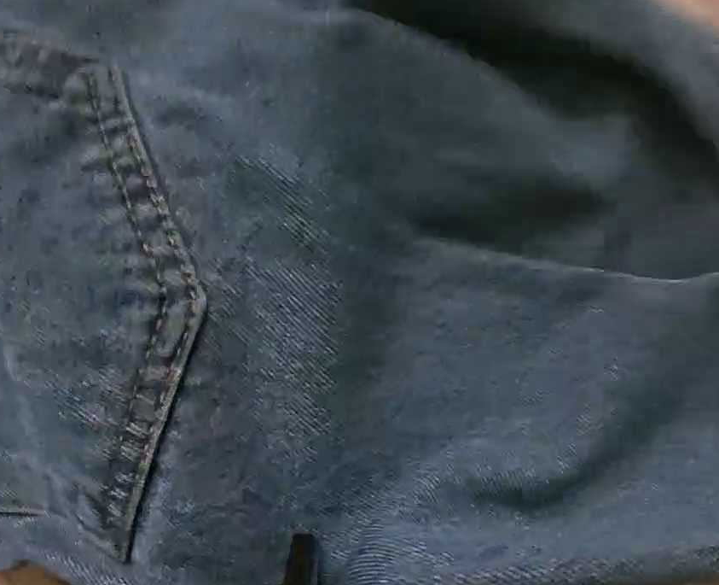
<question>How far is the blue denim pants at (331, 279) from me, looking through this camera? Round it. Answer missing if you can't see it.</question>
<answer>roughly 11 centimetres</answer>
